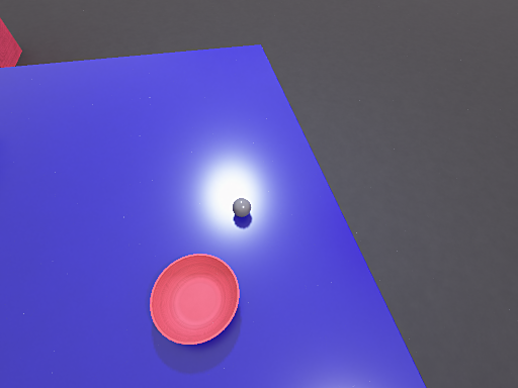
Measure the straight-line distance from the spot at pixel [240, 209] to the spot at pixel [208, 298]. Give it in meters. ~0.175 m
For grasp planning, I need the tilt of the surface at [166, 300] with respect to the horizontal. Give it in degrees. ~42 degrees
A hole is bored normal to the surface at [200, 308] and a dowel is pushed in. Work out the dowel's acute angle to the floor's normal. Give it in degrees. ~0 degrees
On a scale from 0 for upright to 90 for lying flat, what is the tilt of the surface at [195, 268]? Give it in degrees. ~45 degrees
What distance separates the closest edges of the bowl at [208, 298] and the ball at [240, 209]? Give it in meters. ~0.105 m
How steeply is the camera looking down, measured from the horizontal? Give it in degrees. ~55 degrees
